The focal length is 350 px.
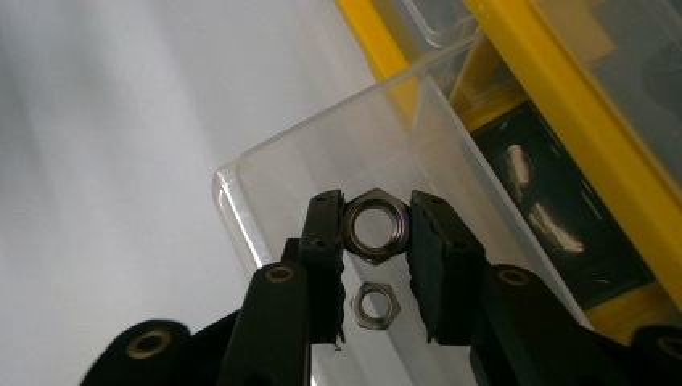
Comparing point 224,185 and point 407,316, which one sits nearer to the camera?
point 224,185

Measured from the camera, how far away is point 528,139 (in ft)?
0.613

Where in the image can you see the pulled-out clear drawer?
(266, 201)

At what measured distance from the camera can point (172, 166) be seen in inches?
8.95

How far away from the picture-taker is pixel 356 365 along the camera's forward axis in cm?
19.1

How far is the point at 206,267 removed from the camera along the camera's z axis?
211mm

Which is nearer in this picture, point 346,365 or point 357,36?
point 346,365

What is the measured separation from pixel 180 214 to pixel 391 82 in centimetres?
16.6

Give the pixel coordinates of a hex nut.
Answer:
(375,225)

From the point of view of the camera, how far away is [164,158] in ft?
0.751

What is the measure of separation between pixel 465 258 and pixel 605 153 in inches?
1.85

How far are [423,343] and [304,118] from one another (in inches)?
5.96

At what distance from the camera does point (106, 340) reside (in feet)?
0.681

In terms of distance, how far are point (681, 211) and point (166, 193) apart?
23.8 cm

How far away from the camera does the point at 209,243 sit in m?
0.214

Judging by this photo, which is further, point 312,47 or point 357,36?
point 312,47

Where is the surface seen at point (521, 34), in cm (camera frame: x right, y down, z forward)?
(4.9, -4.3, 9.5)

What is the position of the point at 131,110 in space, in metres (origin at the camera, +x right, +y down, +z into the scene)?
(-0.144, -0.057, 0.239)

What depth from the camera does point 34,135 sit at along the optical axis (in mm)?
243
